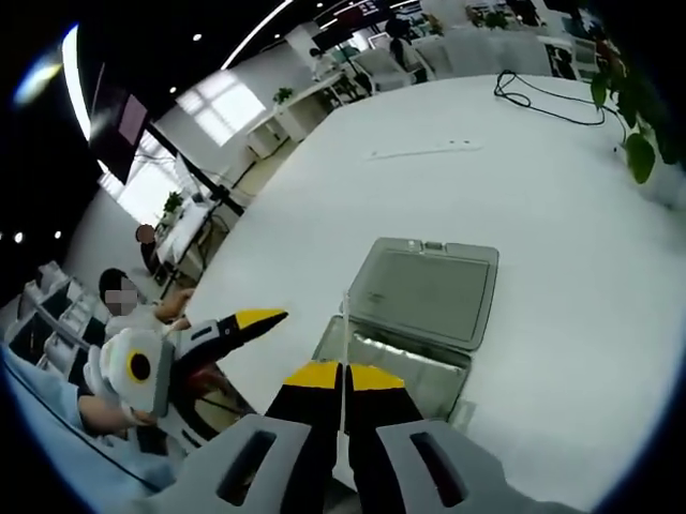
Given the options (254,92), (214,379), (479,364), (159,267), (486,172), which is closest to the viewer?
(479,364)

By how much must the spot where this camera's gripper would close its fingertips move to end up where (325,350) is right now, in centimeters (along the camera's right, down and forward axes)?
(-2.6, 4.0, 12.0)

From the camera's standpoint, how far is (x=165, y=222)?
240.8 cm

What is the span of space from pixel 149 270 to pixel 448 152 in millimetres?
3629

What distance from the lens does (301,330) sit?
0.328 metres

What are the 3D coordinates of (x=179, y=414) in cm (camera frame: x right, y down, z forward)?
(-14.5, 13.5, 12.5)

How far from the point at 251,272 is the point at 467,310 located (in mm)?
453

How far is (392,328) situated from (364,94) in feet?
13.292

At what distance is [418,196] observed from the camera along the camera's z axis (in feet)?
1.165

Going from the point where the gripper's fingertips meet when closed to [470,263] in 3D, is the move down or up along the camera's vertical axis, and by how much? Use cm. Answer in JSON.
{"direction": "up", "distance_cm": 6.0}

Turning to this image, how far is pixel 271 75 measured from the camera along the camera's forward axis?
3.827 m

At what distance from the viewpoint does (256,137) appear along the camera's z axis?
379.4 centimetres

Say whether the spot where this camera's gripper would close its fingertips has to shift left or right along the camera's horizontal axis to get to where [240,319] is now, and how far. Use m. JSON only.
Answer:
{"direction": "left", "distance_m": 0.100}

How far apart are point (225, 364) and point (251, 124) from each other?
5.171 metres

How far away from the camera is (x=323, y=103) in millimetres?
3245

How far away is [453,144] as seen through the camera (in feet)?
1.255

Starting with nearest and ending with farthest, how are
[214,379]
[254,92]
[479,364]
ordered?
1. [479,364]
2. [214,379]
3. [254,92]

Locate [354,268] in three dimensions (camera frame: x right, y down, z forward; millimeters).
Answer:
(15, 9, 342)

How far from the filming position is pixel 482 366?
0.181 metres

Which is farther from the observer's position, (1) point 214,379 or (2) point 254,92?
(2) point 254,92

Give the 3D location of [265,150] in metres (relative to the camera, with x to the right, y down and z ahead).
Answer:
(-1.595, -2.265, 3.996)

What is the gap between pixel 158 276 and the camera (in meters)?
2.687

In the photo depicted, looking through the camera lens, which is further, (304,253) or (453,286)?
(304,253)

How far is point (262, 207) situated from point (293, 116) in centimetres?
315.3

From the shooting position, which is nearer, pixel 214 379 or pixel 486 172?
pixel 214 379

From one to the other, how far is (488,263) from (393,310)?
117 mm

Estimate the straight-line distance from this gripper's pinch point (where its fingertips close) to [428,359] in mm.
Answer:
131
